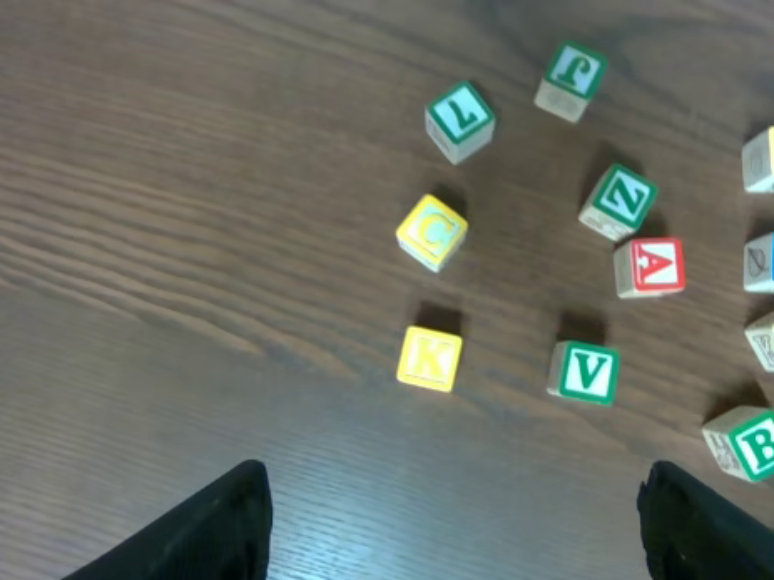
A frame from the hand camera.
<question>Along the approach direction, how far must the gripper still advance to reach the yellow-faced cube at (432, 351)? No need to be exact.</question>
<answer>roughly 18 centimetres</answer>
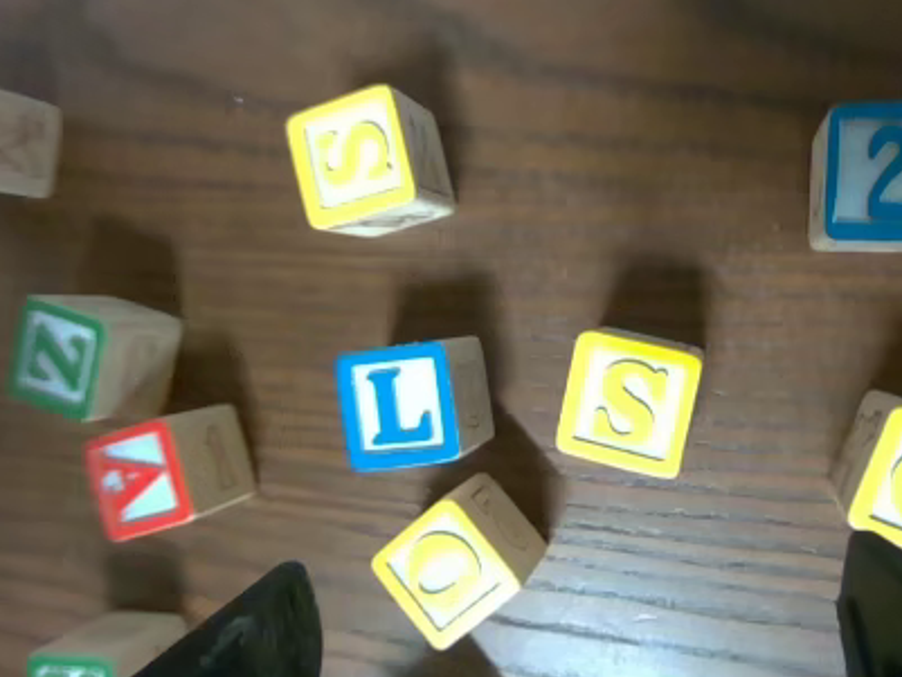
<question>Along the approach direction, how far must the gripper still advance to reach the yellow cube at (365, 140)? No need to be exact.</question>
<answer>roughly 11 centimetres</answer>
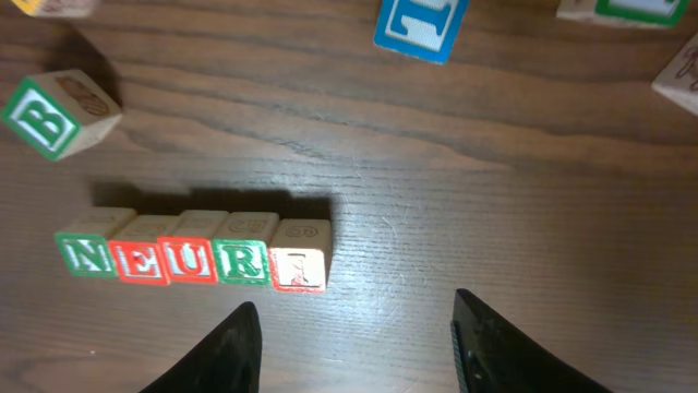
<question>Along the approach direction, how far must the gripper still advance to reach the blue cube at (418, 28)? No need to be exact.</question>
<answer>roughly 8 centimetres</answer>
